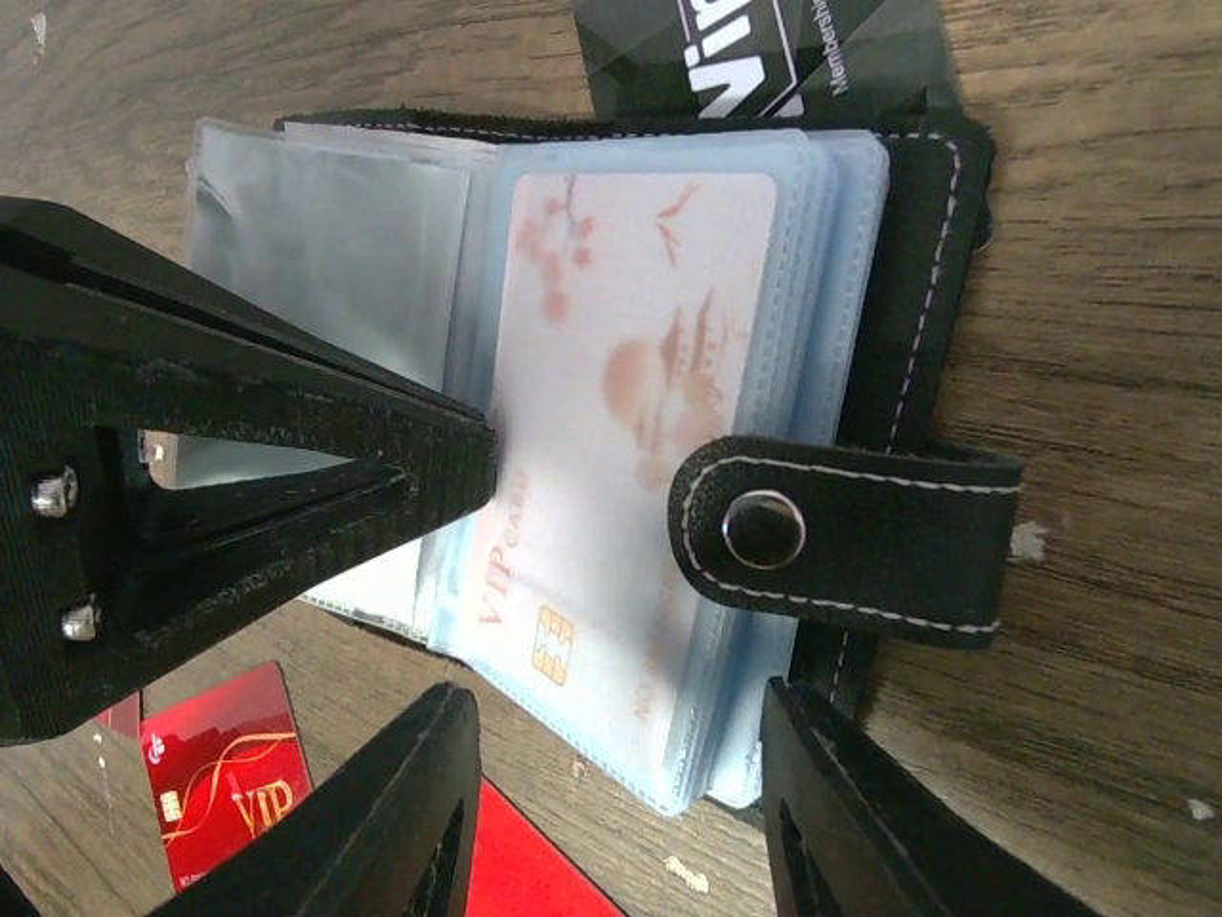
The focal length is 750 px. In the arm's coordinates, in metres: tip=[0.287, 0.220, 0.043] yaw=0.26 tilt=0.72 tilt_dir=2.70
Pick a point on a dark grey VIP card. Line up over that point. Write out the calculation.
Dark grey VIP card: pixel (711, 58)
Going straight down, the gripper lands at: (677, 696)
Offset right in the picture: about 0.000 m
Offset up in the picture: about 0.097 m
Picture right, in the arm's axes = (cos(yaw), sin(yaw)) = (cos(0.26), sin(0.26)) = (0.966, 0.257)
Picture up, in the arm's axes = (-sin(yaw), cos(yaw)) = (-0.257, 0.966)
Move = offset right * picture right + offset up * picture up = 0.000 * (0.966, 0.257) + 0.097 * (-0.257, 0.966) = (-0.025, 0.094) m
Goal = tip + move = (0.287, 0.220) + (-0.025, 0.094) = (0.262, 0.314) m
Length of the move = sqrt((-0.025)^2 + 0.094^2) = 0.097 m
Lined up to begin with (within 0.02 m)? 0.097 >= 0.02, so no
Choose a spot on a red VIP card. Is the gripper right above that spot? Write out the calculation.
Red VIP card: pixel (222, 753)
Going straight down, the gripper lands at: (677, 696)
Offset right in the picture: about -0.154 m
Offset up in the picture: about -0.048 m
Picture right, in the arm's axes = (cos(yaw), sin(yaw)) = (cos(0.26), sin(0.26)) = (0.966, 0.257)
Picture up, in the arm's axes = (-sin(yaw), cos(yaw)) = (-0.257, 0.966)
Move = offset right * picture right + offset up * picture up = -0.154 * (0.966, 0.257) + (-0.048) * (-0.257, 0.966) = (-0.136, -0.086) m
Goal = tip + move = (0.287, 0.220) + (-0.136, -0.086) = (0.151, 0.134) m
Length of the move = sqrt((-0.136)^2 + (-0.086)^2) = 0.161 m
Lined up (within 0.02 m)? 0.161 >= 0.02, so no
